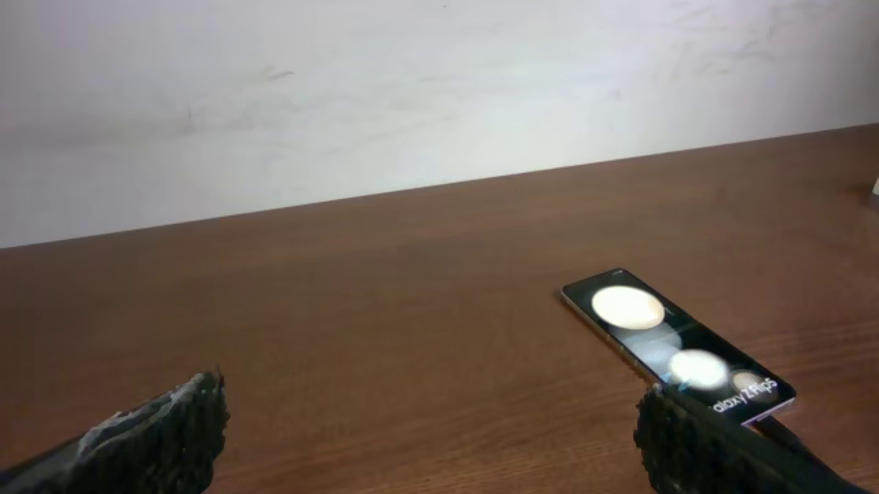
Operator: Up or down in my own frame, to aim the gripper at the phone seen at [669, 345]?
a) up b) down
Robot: b)
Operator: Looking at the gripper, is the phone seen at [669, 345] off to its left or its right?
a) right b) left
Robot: a)
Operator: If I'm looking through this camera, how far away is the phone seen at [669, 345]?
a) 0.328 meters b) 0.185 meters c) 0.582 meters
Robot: a)
